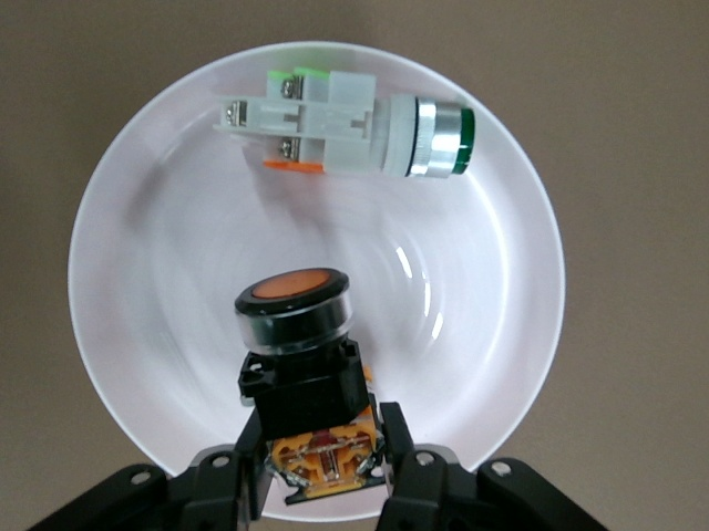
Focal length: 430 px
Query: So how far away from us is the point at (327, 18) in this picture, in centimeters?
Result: 15.7 centimetres.
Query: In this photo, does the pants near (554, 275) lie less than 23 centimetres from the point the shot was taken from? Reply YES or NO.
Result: No pants in view.
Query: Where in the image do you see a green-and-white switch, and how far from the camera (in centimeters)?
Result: (355, 122), 13.0 centimetres
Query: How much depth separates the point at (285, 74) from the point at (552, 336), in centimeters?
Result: 3.3 centimetres.
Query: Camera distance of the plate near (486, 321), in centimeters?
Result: 17.6 centimetres.
